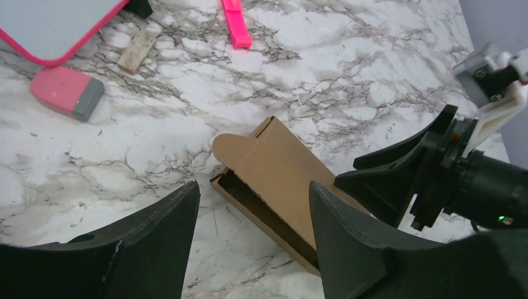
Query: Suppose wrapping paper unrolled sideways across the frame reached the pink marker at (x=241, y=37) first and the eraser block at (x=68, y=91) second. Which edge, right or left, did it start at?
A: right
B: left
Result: A
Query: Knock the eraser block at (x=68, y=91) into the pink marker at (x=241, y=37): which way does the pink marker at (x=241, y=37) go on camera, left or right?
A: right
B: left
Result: A
